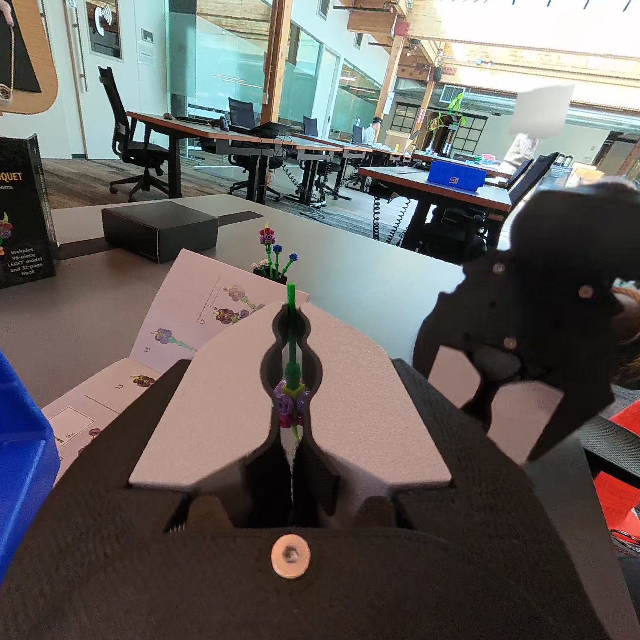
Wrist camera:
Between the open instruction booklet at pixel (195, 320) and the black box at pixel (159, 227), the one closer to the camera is the open instruction booklet.
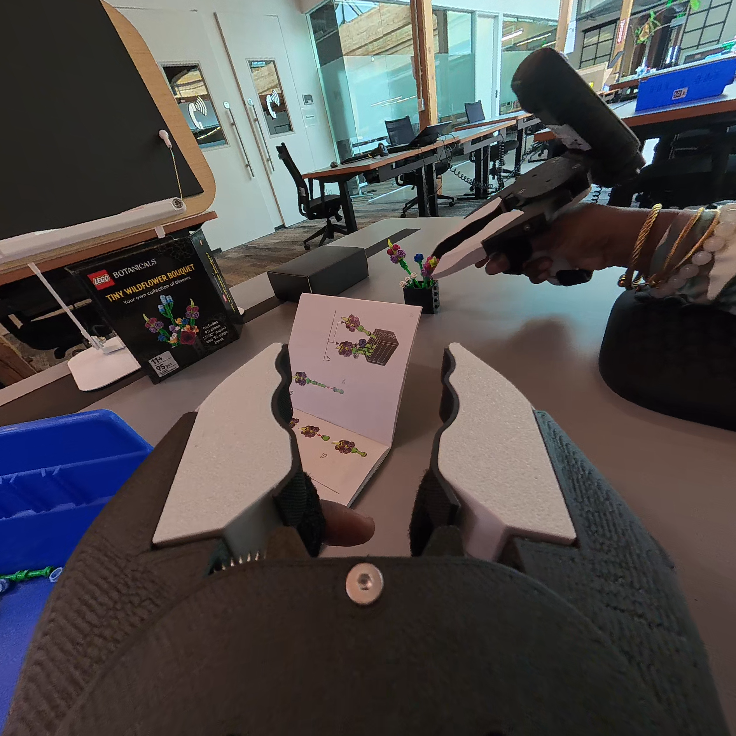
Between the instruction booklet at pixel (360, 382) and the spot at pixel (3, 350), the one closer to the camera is the instruction booklet at pixel (360, 382).
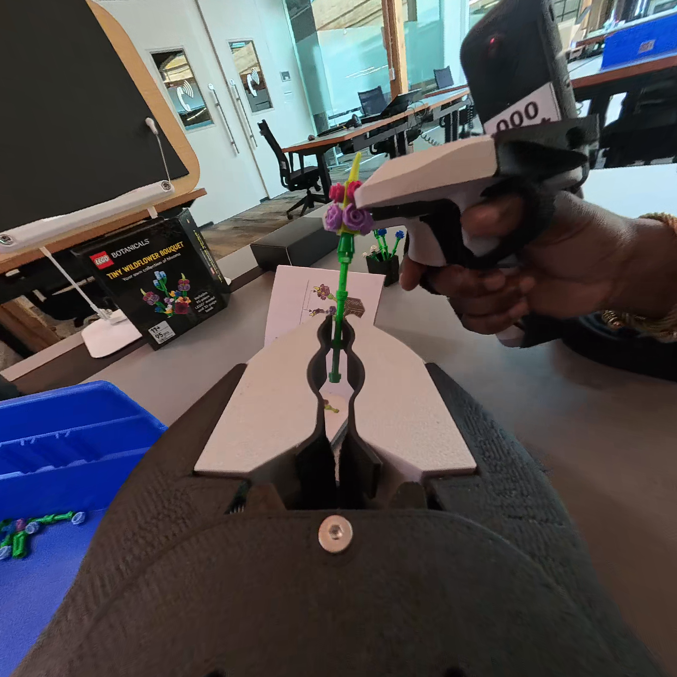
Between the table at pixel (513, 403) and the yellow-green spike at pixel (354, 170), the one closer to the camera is the yellow-green spike.
